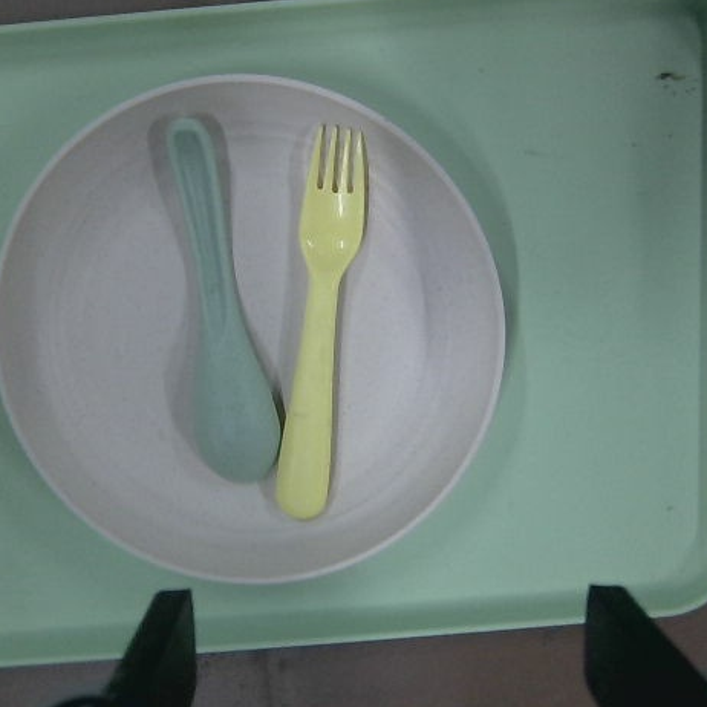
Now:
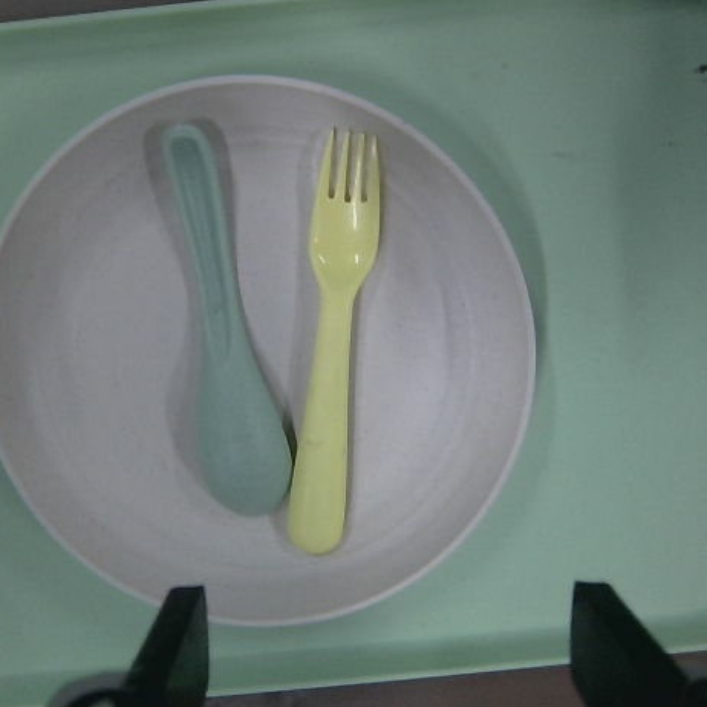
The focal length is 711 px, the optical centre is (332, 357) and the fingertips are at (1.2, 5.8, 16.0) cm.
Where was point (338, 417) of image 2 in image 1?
[324, 391]
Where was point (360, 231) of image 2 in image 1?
[346, 219]
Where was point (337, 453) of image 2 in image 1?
[322, 425]
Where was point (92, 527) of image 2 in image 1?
[94, 489]
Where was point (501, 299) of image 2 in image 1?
[474, 284]
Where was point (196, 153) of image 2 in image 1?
[197, 145]
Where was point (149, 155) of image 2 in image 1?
[153, 146]
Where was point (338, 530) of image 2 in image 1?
[323, 497]
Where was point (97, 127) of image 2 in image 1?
[105, 120]
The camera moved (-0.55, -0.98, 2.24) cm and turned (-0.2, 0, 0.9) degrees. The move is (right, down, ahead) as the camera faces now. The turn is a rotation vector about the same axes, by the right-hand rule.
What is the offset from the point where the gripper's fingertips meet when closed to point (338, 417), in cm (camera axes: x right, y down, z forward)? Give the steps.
In image 1: (324, 391)
Lens distortion: small
Corrected for the turn = (324, 391) rotated by (0.2, 0, -0.9) degrees = (325, 389)
Disparity in y = 389 - 417 = -28 px
Pixels from centre = 389 - 357 = 32 px
Depth = (focal length * move down - pixels from centre * move ahead) / disparity = (711 * (-0.98) - 32 * 2.24) / (-28) = (-696.78 - 71.68) / (-28) = -768.46 / (-28) = 27.4 cm
Right of the camera = (x - centre x) * depth / focal length = (338 - 332) * 27.4 / 711 = 0.2 cm
Down from the camera = (y - centre y) * depth / focal length = (417 - 357) * 27.4 / 711 = 2.3 cm
From the fingertips = (right, down, depth) - fingertips = (0.2, 2.3, 27.4) - (1.2, 5.8, 16.0) = (-1.0, -3.5, 11.4) cm
Between the fingers? no
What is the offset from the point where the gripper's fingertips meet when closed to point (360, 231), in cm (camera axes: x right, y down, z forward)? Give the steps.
In image 1: (346, 219)
Lens distortion: small
Corrected for the turn = (346, 219) rotated by (0.2, 0, -0.9) degrees = (344, 216)
Disparity in x = 344 - 360 = -16 px
Pixels from centre = 344 - 332 = 12 px
Depth = (focal length * move right - pixels from centre * move ahead) / disparity = (711 * (-0.55) - 12 * 2.24) / (-16) = (-391.05 - 26.88) / (-16) = -417.93 / (-16) = 26.1 cm
Right of the camera = (x - centre x) * depth / focal length = (360 - 332) * 26.1 / 711 = 1.0 cm
Down from the camera = (y - centre y) * depth / focal length = (231 - 357) * 26.1 / 711 = -4.6 cm
From the fingertips = (right, down, depth) - fingertips = (1.0, -4.6, 26.1) - (1.2, 5.8, 16.0) = (-0.2, -10.4, 10.1) cm
Between the fingers? no
